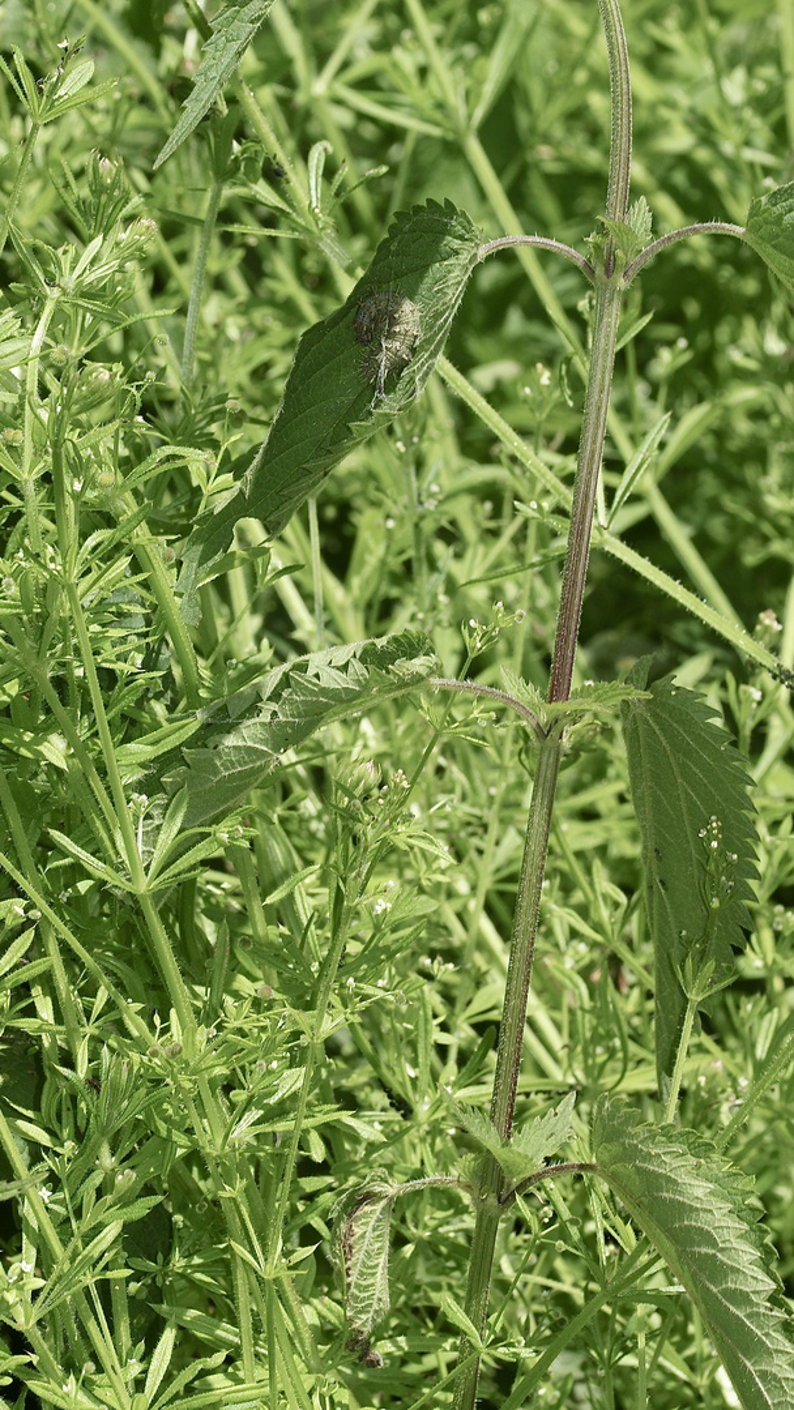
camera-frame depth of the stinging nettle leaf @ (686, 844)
36.0 centimetres.
